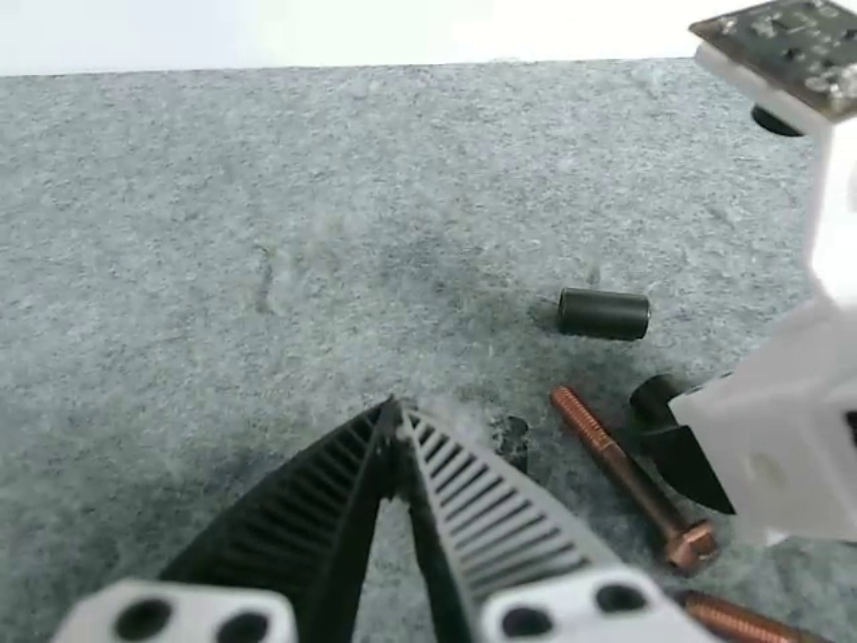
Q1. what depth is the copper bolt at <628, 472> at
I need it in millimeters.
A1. 199 millimeters

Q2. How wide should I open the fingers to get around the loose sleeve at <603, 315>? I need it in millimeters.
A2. 18 millimeters

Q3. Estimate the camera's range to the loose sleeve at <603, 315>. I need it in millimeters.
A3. 239 millimeters

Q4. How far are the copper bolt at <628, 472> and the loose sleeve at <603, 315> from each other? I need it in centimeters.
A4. 6.6 centimeters

